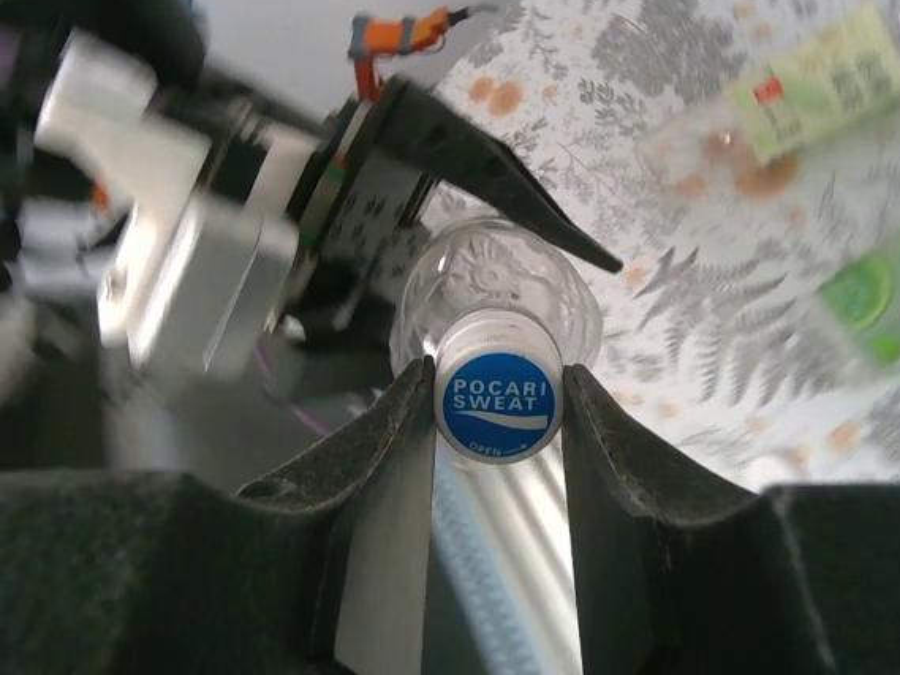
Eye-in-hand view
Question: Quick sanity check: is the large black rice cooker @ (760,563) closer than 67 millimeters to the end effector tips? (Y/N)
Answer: large black rice cooker not visible

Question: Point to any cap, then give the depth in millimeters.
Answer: (497,394), 117 millimeters

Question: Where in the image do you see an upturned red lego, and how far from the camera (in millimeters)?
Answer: not in this picture

